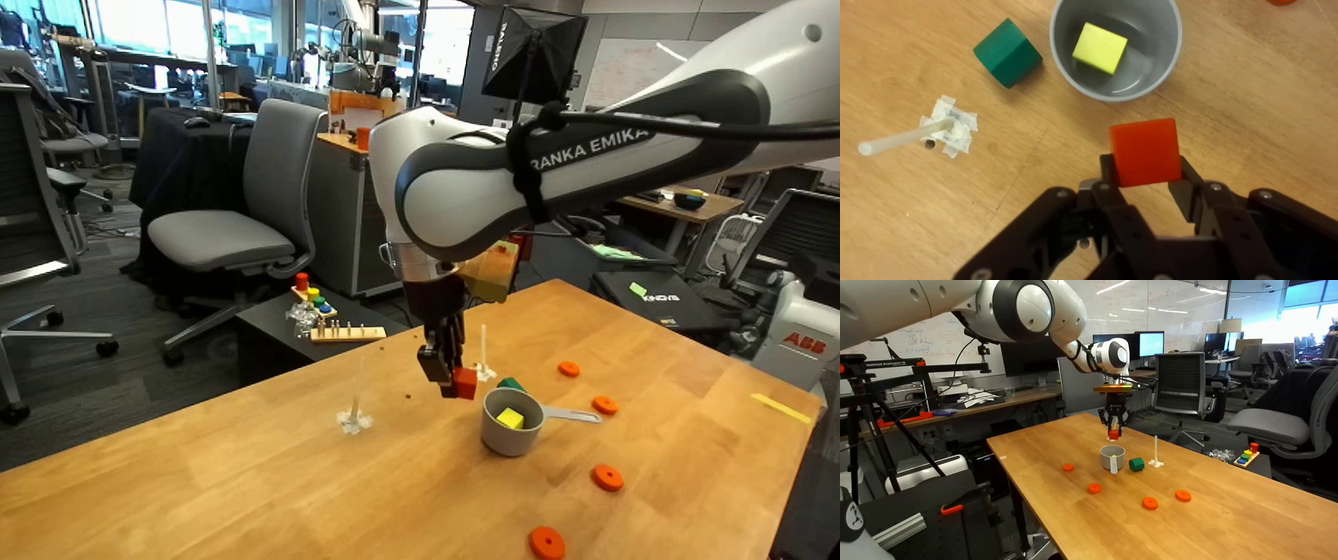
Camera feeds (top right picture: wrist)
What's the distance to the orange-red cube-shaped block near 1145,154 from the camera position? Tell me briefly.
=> The orange-red cube-shaped block near 1145,154 has a depth from the camera of 0.143 meters.
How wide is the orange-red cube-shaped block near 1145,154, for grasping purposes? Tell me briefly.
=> The real width of the orange-red cube-shaped block near 1145,154 is roughly 0.032 meters.
